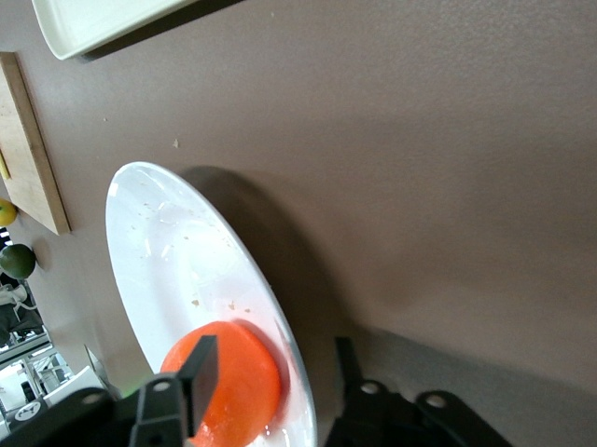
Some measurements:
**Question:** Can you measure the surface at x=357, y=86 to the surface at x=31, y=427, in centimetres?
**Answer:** about 14.6 cm

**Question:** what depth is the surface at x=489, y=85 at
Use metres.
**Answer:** about 0.105 m

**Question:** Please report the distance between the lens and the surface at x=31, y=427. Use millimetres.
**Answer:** about 96 mm

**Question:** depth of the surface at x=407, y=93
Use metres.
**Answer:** about 0.122 m

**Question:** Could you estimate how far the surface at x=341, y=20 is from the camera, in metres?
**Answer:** about 0.130 m

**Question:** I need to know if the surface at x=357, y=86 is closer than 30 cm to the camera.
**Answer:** yes

